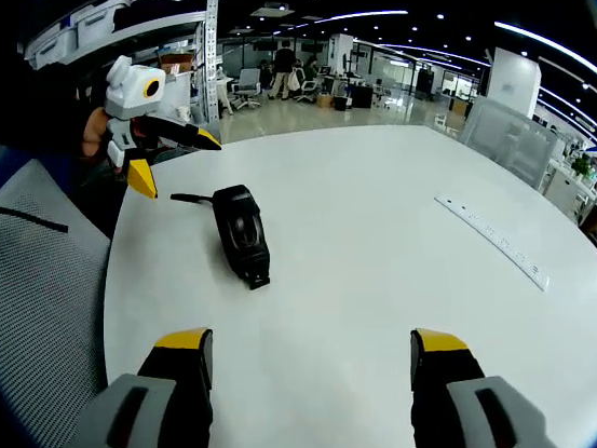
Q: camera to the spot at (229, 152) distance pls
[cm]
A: 53.8
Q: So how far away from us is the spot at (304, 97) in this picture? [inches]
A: 174.1
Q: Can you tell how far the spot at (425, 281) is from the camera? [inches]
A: 9.8
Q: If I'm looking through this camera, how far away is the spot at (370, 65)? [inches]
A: 183.2
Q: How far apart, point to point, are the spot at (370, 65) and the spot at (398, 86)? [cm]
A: 91.2
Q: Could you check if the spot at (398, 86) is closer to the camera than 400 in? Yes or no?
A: Yes
